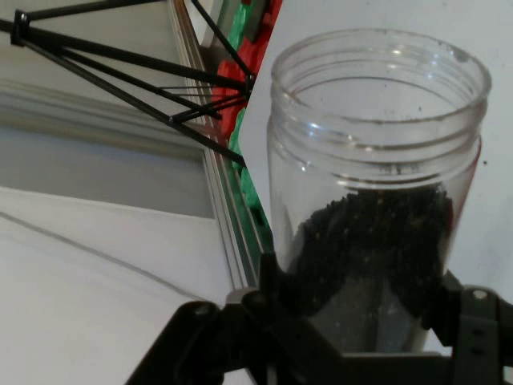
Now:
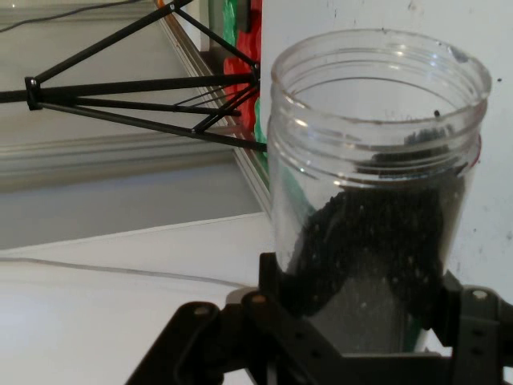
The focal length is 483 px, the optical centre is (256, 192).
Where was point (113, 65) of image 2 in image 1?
[109, 29]
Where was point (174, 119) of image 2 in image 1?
[154, 102]
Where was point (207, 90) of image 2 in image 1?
[195, 84]
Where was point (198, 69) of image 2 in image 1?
[192, 61]
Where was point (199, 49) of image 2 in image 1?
[200, 43]
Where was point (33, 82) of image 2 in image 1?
[23, 17]
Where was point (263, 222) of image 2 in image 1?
[214, 229]
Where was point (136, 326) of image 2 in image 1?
[50, 295]
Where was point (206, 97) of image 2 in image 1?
[192, 90]
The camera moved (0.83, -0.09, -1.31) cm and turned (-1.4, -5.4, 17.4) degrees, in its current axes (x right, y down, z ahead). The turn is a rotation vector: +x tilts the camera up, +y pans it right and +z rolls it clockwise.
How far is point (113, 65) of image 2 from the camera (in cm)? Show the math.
In image 1: (109, 29)
Lens distortion: small
Without the rotation = (109, 29) rotated by (1.4, 5.4, -17.4) degrees = (114, 64)
Parallax in x = 114 - 113 = 1 px, too small to triangulate
Depth by eye: about 187.6 cm
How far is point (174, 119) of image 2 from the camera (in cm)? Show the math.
In image 1: (154, 102)
Lens distortion: small
Without the rotation = (154, 102) rotated by (1.4, 5.4, -17.4) degrees = (176, 119)
Parallax in x = 176 - 174 = 2 px, too small to triangulate
Depth by eye: about 135.4 cm
